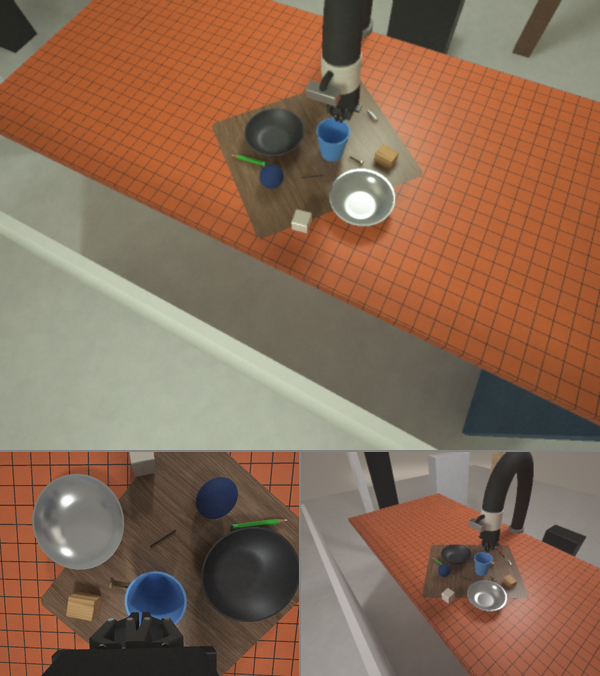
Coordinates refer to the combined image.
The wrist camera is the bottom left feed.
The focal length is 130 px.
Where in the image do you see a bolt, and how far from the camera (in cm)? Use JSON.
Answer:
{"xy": [116, 585], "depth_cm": 24.2}

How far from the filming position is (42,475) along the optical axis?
0.783ft

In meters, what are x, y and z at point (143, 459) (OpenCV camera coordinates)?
(-0.009, -0.153, 0.196)

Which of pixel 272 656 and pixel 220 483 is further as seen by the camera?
pixel 272 656

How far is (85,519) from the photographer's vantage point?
0.238 m

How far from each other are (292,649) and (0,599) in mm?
564

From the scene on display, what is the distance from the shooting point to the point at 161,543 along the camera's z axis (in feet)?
0.788

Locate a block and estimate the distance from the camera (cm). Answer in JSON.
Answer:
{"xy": [83, 606], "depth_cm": 22.5}

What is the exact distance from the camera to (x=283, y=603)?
20.9 cm

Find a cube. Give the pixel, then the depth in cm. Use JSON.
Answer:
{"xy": [142, 463], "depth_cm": 20.0}

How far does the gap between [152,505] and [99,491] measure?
90mm

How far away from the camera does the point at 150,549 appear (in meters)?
0.242

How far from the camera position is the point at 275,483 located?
0.737ft

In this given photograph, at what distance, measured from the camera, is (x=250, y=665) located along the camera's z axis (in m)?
0.253

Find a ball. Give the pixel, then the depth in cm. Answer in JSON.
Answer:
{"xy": [217, 497], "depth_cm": 17.9}

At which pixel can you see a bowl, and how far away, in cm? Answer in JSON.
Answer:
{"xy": [78, 521], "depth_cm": 23.9}

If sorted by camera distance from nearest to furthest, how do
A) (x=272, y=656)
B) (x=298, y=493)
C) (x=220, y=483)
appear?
1. (x=220, y=483)
2. (x=298, y=493)
3. (x=272, y=656)

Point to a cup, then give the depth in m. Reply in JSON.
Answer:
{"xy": [156, 596], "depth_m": 0.245}

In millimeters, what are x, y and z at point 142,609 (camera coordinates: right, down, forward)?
(-11, 69, 200)

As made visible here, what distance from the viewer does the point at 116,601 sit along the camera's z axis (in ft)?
0.829

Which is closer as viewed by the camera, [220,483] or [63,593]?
[220,483]

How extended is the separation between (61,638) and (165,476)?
0.361m

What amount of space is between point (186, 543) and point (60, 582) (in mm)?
246
